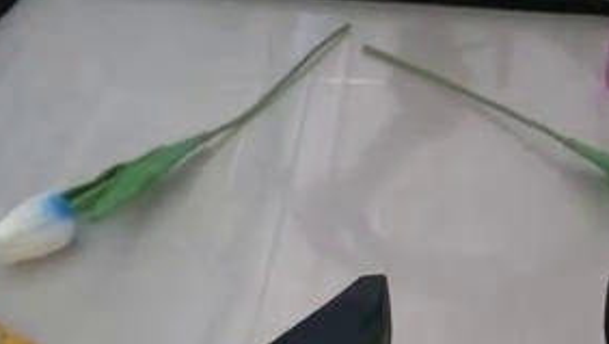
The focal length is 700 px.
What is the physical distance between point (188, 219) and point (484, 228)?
0.186 meters

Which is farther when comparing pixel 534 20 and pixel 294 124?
pixel 534 20

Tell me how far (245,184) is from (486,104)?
0.196 meters

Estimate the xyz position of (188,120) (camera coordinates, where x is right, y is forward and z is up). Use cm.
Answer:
(-8.1, 53.4, 3.7)

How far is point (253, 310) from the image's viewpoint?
40.1cm

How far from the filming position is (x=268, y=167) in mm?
491

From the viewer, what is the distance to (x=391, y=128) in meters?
0.515

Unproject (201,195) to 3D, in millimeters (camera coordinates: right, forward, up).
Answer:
(-64, 474, -16)

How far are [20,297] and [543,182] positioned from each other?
1.074 feet

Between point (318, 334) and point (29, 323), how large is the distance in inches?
14.14

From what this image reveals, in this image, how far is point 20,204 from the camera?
1.564 ft

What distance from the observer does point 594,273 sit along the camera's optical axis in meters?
0.400

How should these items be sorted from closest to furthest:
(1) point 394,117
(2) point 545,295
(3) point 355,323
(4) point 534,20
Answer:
1. (3) point 355,323
2. (2) point 545,295
3. (1) point 394,117
4. (4) point 534,20

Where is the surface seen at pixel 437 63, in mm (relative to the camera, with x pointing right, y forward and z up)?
(111, 577, 90)

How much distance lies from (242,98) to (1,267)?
0.663ft

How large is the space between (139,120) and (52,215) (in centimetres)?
12.7

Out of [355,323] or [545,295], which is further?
[545,295]

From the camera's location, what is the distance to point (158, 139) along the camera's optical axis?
1.701 ft

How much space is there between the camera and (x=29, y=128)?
53.4 cm

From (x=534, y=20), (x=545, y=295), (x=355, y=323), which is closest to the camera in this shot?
(x=355, y=323)

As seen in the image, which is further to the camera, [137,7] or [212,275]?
[137,7]

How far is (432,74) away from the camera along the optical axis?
0.564 m

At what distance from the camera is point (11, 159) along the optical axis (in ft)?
1.673
